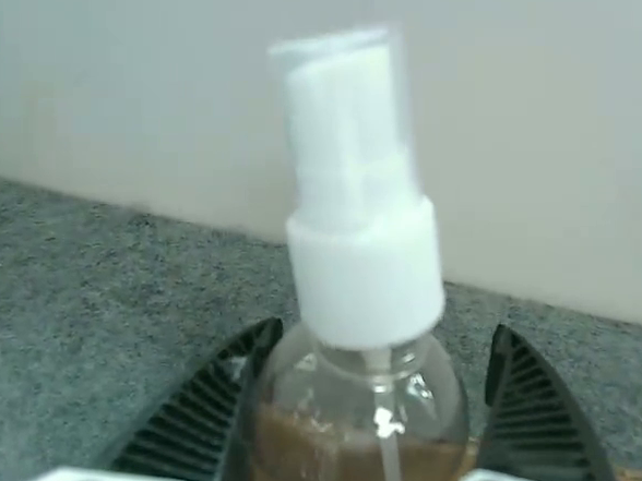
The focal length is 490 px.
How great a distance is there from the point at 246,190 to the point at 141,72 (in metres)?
0.080

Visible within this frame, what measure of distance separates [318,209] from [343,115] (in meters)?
0.013

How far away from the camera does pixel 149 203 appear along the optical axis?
0.991ft

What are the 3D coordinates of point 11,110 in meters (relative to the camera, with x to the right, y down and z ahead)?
(-0.184, -0.077, 0.296)

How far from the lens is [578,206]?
0.223 metres

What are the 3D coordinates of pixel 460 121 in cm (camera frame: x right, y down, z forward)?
(6.2, -5.3, 22.0)

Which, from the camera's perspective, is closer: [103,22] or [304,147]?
[304,147]

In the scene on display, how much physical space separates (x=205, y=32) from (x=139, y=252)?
0.118 m

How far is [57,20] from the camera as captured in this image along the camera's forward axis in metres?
0.255

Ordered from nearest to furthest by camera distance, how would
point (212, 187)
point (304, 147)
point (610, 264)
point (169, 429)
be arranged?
point (304, 147) < point (169, 429) < point (610, 264) < point (212, 187)

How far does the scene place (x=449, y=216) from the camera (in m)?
0.245

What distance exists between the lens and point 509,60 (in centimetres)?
20.1

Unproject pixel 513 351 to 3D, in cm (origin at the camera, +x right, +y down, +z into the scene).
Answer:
(4.2, 2.4, 10.7)

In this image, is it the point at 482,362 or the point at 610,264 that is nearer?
the point at 482,362

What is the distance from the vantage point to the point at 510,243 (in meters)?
0.243

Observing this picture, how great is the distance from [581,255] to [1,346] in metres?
0.263

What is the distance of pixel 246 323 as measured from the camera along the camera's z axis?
22.6 centimetres

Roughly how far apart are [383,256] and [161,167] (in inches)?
9.54

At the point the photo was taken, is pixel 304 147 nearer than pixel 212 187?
Yes

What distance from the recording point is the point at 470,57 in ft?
0.671

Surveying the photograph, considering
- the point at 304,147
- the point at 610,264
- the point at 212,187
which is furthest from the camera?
the point at 212,187

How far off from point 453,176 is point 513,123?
35 millimetres

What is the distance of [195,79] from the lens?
0.816ft
